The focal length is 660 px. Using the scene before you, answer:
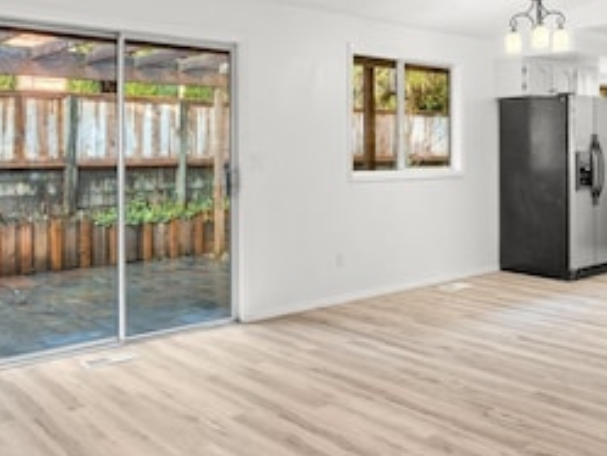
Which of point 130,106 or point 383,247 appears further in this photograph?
point 383,247

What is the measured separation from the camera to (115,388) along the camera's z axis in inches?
142

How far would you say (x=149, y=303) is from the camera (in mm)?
4875

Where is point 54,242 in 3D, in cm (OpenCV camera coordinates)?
(-165, 9, 428)

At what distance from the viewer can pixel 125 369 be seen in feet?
12.9

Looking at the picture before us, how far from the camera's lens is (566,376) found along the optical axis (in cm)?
389

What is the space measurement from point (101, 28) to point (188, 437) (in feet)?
8.51

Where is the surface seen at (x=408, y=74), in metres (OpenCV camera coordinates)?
(0.99, -1.51, 6.42)

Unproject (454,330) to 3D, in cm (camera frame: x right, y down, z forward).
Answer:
(103, 70, 487)

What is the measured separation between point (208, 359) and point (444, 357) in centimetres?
145

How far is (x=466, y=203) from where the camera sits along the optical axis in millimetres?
6893

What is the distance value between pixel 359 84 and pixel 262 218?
1748mm

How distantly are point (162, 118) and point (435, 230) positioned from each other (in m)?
3.12

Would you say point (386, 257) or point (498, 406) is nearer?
point (498, 406)

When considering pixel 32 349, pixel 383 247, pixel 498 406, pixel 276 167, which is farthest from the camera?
pixel 383 247

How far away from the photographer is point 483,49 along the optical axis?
6.96 metres

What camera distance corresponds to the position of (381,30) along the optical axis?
5.96 metres

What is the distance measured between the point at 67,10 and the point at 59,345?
2.13 m

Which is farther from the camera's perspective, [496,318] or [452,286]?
[452,286]

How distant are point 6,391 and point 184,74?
2.40m

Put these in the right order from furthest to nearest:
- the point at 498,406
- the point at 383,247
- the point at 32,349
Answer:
1. the point at 383,247
2. the point at 32,349
3. the point at 498,406

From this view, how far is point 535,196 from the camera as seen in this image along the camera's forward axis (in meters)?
6.89

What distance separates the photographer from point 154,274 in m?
4.80
